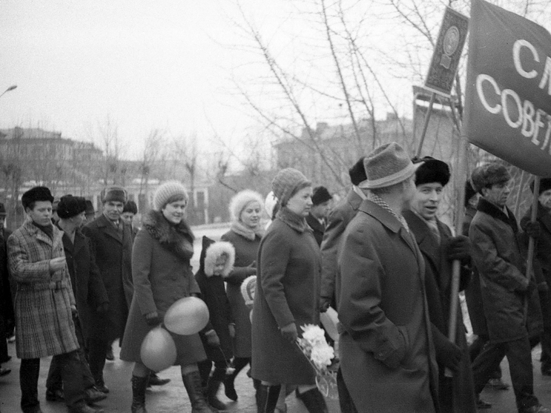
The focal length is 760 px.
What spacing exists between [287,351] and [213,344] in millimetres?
1046

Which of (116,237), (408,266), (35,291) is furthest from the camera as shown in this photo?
(116,237)

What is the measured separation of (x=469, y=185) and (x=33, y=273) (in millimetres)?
3964

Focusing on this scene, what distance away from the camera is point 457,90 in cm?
867

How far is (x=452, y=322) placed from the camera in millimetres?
3941

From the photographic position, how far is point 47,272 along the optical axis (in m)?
6.01

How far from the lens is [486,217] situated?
19.2 ft

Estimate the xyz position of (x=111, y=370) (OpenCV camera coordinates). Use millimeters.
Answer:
(-1847, 1848, 8650)

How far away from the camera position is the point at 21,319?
6.07 m

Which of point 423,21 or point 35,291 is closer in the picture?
point 35,291

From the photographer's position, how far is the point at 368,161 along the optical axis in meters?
3.71

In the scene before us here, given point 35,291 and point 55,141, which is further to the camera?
point 55,141

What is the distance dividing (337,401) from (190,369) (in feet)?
5.31

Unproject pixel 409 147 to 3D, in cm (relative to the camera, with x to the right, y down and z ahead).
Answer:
(169, -74, 956)

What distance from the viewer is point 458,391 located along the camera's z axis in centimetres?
393

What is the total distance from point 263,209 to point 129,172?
3.33 m

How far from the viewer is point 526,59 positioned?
4.76m

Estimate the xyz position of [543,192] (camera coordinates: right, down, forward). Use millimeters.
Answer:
(2499, -131, 7078)

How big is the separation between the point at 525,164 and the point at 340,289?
1817 millimetres

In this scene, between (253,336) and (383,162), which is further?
(253,336)

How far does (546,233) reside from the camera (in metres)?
7.10

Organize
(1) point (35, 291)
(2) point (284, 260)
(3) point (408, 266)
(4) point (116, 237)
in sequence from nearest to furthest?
(3) point (408, 266)
(2) point (284, 260)
(1) point (35, 291)
(4) point (116, 237)

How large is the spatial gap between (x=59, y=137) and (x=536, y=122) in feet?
17.3
